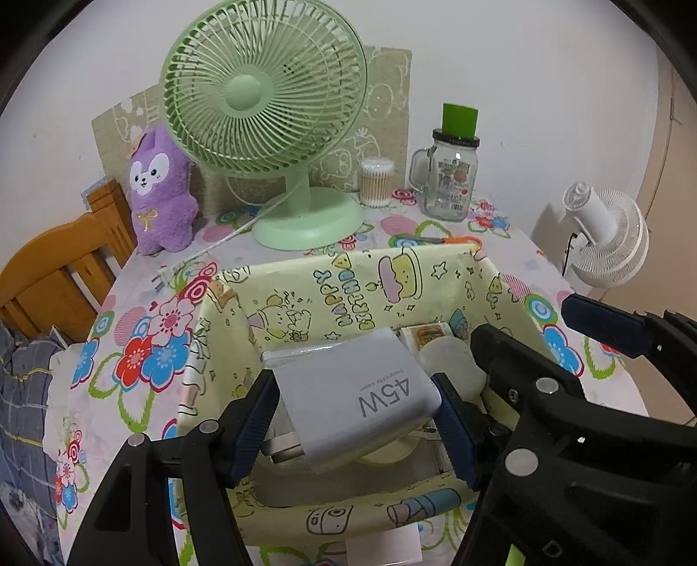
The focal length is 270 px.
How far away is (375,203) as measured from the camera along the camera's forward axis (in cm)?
42.4

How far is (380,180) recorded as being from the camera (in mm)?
392

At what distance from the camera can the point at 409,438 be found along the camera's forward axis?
157 mm

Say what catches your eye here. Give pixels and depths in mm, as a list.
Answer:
- yellow cartoon-print box [349,288]: 188 mm

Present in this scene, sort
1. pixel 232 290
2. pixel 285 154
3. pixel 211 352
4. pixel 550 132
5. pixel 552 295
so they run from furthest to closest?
pixel 550 132 > pixel 552 295 > pixel 285 154 > pixel 232 290 > pixel 211 352

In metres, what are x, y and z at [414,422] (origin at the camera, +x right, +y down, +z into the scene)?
(0.024, 0.045, 0.093)

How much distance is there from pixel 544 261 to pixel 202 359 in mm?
441

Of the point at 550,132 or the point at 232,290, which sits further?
the point at 550,132

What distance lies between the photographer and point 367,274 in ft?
0.602

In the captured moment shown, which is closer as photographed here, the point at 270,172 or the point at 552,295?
the point at 270,172

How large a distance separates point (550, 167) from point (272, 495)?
0.835 metres

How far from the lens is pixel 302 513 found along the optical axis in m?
0.078

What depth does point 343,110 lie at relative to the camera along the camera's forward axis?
207mm

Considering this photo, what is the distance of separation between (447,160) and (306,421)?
1.252 feet

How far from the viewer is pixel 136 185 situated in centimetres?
29.1

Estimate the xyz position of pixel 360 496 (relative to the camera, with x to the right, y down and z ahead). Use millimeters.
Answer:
(6, 130, 148)

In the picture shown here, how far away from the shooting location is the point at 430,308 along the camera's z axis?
214 millimetres

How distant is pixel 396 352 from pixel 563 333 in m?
0.264
